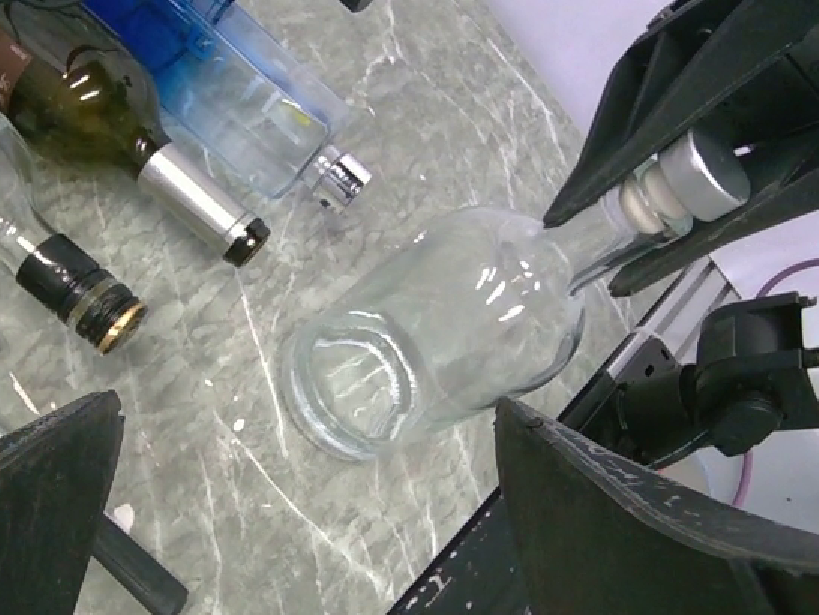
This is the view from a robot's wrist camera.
### Does shifting the gripper rightward move it toward the black handle?
no

### Direction in the image for moving the black cap at pixel (75, 288) to the black handle? Answer up or down.
down

### Which way along the left-right axis of the frame is the black cap at pixel (75, 288) from the hand?
left

